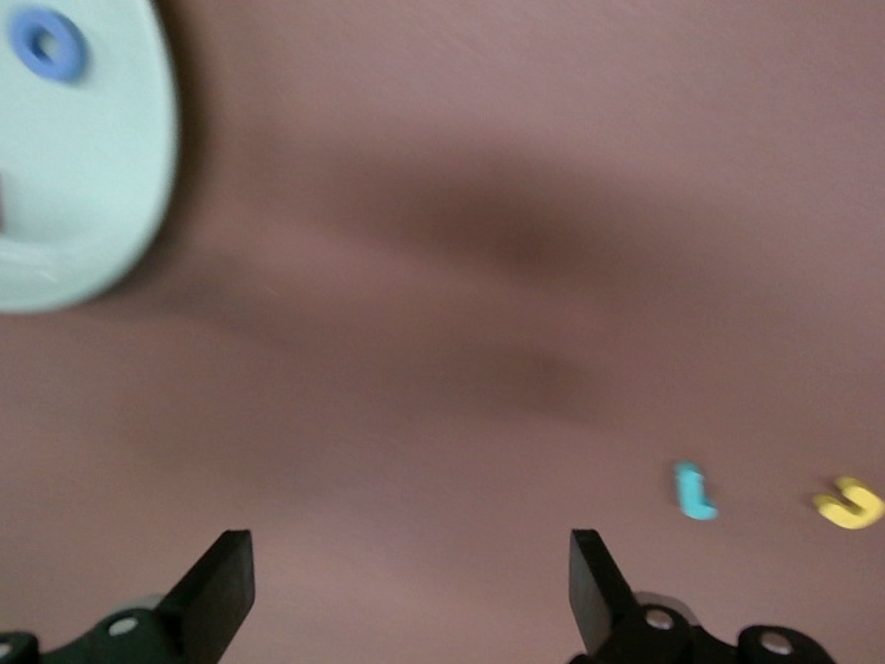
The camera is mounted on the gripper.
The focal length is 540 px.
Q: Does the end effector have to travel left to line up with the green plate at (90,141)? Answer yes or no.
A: yes
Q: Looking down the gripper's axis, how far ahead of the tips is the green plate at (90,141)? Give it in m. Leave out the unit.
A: 0.066
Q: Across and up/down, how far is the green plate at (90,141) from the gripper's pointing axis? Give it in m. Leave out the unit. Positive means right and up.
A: (-0.136, 0.138)
